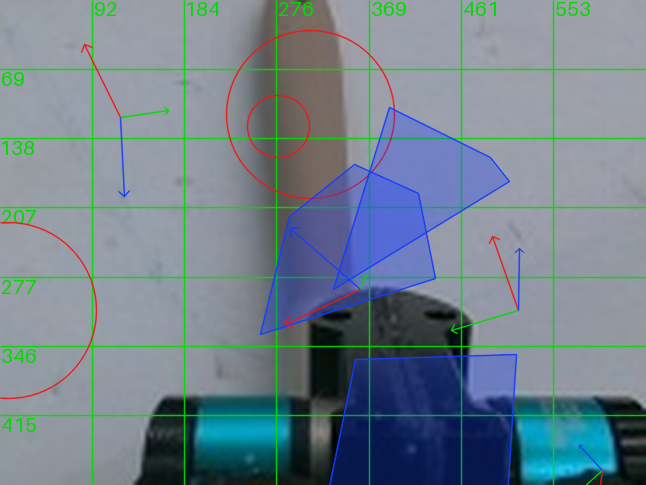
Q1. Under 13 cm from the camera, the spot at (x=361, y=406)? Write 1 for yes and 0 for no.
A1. 1

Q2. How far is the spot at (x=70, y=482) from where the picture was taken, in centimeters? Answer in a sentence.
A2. The distance between the lens and the spot at (x=70, y=482) is 16.6 cm.

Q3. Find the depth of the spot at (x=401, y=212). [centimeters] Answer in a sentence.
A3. The distance from the camera to the spot at (x=401, y=212) comes out to 22.6 cm.

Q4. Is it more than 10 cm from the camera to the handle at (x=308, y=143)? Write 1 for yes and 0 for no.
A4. 1

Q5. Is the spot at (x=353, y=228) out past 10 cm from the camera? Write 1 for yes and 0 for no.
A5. 1

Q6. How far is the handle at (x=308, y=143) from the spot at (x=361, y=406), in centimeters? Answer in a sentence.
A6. The direct distance between the handle at (x=308, y=143) and the spot at (x=361, y=406) works out to 14.7 cm.

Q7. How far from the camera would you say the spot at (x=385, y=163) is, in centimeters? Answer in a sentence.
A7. The depth of the spot at (x=385, y=163) is 23.6 cm.

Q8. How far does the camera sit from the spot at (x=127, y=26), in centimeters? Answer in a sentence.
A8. From the look of it, the spot at (x=127, y=26) is 24.9 cm from the camera.

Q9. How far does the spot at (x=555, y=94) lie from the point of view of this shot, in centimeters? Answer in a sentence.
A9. The photo places the spot at (x=555, y=94) at a depth of 26.7 cm.

